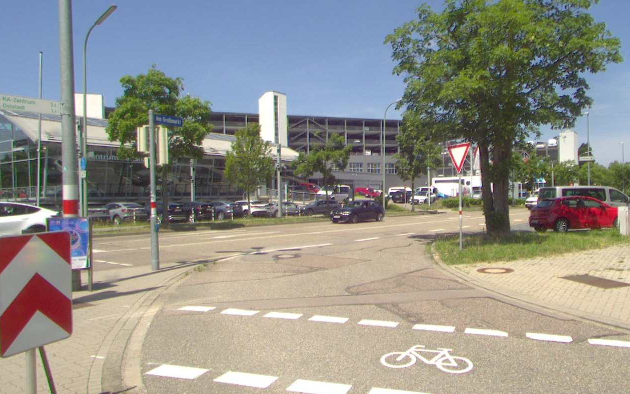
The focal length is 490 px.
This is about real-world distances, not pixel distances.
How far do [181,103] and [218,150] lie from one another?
31.9 metres

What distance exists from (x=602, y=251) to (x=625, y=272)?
3.61 meters

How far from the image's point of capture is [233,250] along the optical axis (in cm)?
1578

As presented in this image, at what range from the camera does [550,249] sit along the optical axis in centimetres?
1226

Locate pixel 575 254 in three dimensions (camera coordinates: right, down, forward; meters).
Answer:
(6.72, 1.42, 12.09)

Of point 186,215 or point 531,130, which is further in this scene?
point 186,215

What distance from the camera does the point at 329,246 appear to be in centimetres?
1683

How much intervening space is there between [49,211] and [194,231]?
7223 millimetres

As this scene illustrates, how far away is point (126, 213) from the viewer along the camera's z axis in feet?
104

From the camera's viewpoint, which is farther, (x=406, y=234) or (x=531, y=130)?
(x=406, y=234)

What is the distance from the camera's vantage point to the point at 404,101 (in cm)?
1743

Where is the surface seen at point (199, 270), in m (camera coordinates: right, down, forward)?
(-2.57, 1.60, 11.31)

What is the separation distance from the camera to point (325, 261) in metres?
12.7

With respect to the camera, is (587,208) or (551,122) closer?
(551,122)

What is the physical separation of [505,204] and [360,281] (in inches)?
302

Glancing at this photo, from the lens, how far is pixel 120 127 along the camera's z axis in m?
23.4

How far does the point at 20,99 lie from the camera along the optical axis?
8598mm

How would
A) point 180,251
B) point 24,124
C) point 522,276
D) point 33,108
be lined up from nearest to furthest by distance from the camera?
point 33,108, point 522,276, point 180,251, point 24,124

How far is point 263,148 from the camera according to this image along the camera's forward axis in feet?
118

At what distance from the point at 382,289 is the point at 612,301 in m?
3.65

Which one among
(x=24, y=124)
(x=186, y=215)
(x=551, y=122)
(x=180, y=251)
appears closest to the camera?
(x=551, y=122)

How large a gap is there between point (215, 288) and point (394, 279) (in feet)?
11.4

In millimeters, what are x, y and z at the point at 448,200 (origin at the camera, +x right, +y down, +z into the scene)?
(15910, 403, 57070)
